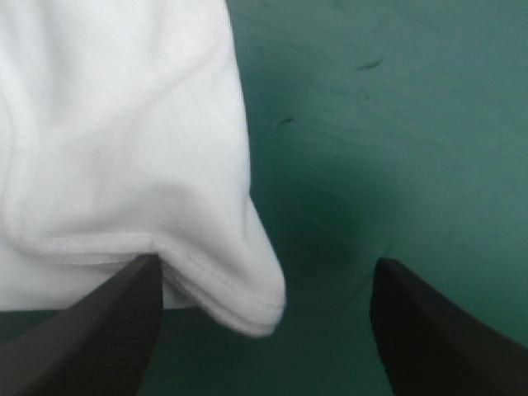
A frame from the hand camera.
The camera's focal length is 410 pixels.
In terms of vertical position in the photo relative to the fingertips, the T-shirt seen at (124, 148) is further up.
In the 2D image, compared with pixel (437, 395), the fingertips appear higher.
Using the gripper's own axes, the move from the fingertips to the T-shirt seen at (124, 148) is 4.2 cm to the left, 3.9 cm up and 1.1 cm forward.
